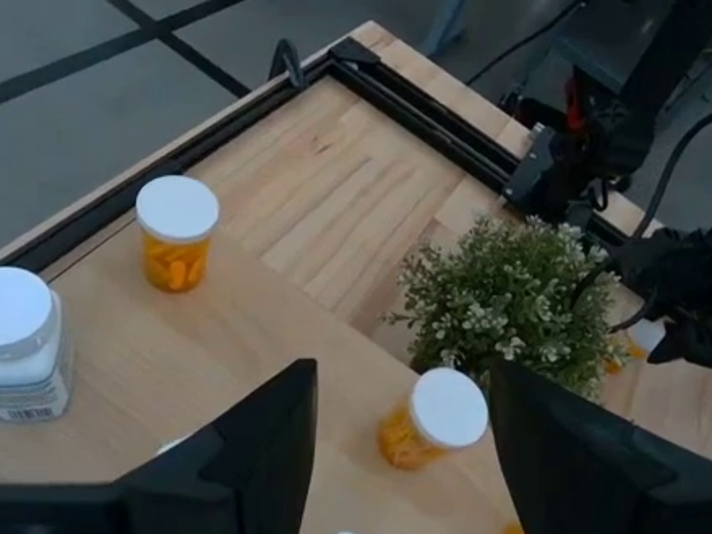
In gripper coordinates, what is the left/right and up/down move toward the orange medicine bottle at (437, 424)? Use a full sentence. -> Aligning the claw with the orange medicine bottle at (437, 424) in the end effector's frame takes 0.029 m right and 0.106 m down.
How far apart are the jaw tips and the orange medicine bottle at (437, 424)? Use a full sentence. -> The gap between the jaw tips and the orange medicine bottle at (437, 424) is about 0.182 m.
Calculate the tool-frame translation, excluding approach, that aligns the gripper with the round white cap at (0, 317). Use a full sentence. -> The in-plane displacement from the gripper axis to the round white cap at (0, 317) amounts to 0.164 m left and 0.028 m down.
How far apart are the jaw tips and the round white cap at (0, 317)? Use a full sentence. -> The gap between the jaw tips and the round white cap at (0, 317) is about 0.198 m.
